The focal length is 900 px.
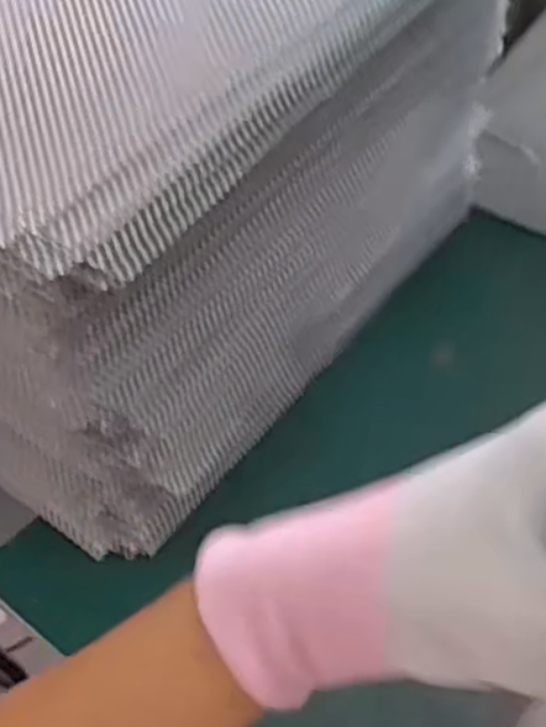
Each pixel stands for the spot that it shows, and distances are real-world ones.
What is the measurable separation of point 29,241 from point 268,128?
4.18 inches

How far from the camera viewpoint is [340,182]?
470 mm

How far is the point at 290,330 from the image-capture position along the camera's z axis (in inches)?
19.14

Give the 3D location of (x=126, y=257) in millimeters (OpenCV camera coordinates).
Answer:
(-50, -34, 316)

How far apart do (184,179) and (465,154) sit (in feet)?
1.00

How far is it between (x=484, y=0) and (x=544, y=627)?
397 millimetres

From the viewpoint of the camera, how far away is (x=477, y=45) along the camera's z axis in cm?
53.2

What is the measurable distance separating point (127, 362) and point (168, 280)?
3.8cm

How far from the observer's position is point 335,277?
0.51m

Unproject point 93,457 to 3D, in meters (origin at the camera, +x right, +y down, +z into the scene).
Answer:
(-0.082, 0.043, 0.405)

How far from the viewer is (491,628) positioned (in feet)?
0.66

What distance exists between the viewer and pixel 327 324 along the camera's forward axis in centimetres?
52.0

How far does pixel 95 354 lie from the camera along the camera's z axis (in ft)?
1.20

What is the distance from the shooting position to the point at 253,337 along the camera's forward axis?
17.98 inches

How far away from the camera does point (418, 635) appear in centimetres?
21.1

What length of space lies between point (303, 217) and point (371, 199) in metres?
0.07

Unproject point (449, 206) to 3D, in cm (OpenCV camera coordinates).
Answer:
(11.0, -9.4, 61.2)
